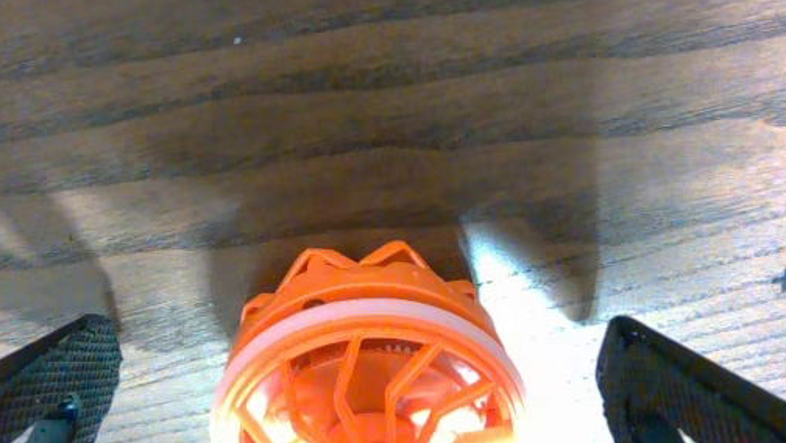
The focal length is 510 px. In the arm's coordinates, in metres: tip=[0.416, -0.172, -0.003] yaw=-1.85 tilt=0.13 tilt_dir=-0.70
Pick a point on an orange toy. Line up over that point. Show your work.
Orange toy: pixel (370, 350)
Going straight down, the gripper lands at: (345, 343)
Error right in the image ≈ 0.003 m
Error up in the image ≈ 0.012 m
Image right, in the arm's axes = (cos(yaw), sin(yaw)) = (cos(-1.85), sin(-1.85)) = (-0.276, -0.961)
Image up, in the arm's axes = (-sin(yaw), cos(yaw)) = (0.961, -0.276)
Move = error right × image right + error up × image up = 0.003 × (-0.276, -0.961) + 0.012 × (0.961, -0.276) = (0.011, -0.006) m
Goal = tip + move = (0.416, -0.172) + (0.011, -0.006) = (0.427, -0.178) m
Length of the move = √(0.011² + (-0.006)²) = 0.013 m
Lined up before moving (within 0.02 m)? 0.013 < 0.02, so yes
